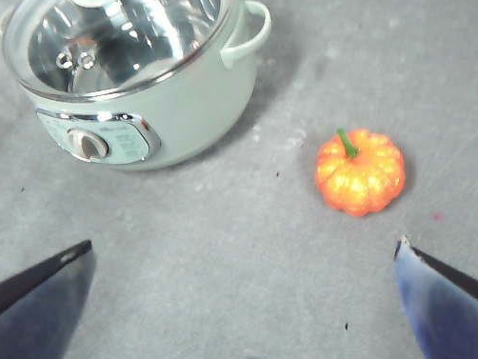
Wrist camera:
need width of the orange pumpkin at pixel (x=360, y=175)
[mm]
Roughly 78 mm
